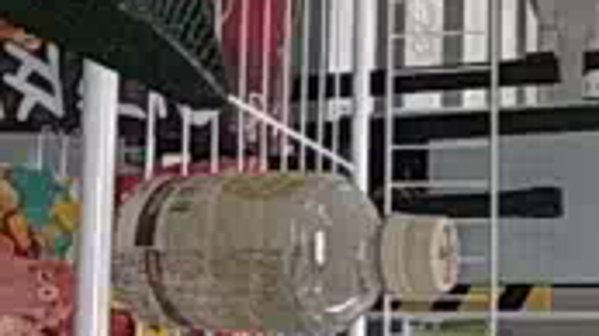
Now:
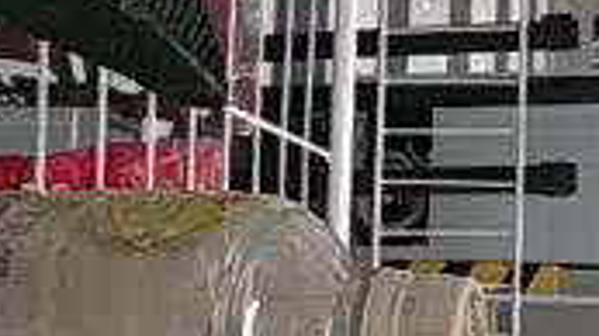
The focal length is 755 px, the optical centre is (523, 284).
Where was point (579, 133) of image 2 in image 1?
[565, 159]
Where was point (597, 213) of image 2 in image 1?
[584, 233]
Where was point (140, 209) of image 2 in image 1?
[255, 177]
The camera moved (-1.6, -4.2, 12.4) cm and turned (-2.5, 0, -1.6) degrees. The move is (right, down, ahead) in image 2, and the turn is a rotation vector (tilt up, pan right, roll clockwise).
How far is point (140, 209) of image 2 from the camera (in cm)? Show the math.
Match in image 1: (255, 177)
Lens distortion: small
With the camera's turn undone = (255, 177) rotated by (2.5, 0, 1.6) degrees = (257, 136)
Parallax in x = 257 − 140 = 117 px
Pixels from centre = 257 − 523 = -266 px
Depth = (focal length × move right − pixels from centre × move ahead) / parallax = (755 × (-1.6) − (-266) × 12.4) / 117 = (-1208 − (-3298.4)) / 117 = 2090.4 / 117 = 17.9 cm
